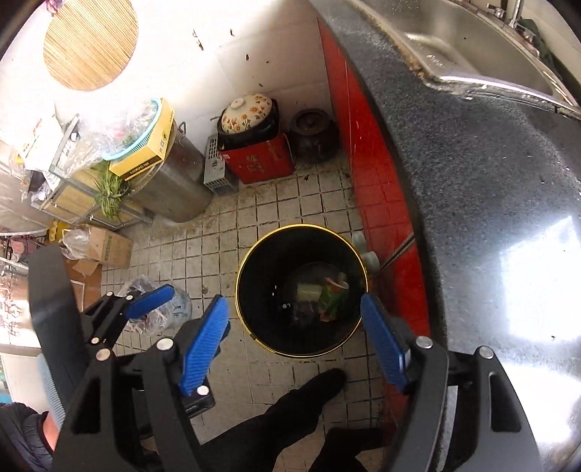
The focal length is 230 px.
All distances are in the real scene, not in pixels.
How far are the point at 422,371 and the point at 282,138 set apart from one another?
0.888 metres

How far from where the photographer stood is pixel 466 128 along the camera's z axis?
0.131m

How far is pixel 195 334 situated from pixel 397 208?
0.966 feet

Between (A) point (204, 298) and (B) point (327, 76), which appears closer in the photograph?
(B) point (327, 76)

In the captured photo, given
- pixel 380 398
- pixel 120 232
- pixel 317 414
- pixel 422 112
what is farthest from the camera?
pixel 120 232

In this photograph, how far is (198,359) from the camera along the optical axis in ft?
0.251

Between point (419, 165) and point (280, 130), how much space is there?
775 mm

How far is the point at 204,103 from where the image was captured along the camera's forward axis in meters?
0.836

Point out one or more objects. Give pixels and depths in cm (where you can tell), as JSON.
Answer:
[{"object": "round black trash bin", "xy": [264, 264], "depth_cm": 49.3}, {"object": "steel sink", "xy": [464, 42]}]

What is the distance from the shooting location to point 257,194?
103.8cm

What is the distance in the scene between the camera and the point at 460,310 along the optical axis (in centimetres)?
10.3

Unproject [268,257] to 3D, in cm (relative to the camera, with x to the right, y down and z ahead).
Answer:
(-4.6, 4.4, 48.5)

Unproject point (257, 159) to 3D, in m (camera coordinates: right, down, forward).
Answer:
(-0.134, -0.305, 0.880)

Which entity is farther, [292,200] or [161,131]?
[292,200]

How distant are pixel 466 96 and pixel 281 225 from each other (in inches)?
33.74

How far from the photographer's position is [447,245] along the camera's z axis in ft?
0.380

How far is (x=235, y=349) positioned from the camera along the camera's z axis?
0.858 m

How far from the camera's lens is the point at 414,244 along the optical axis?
0.244 metres
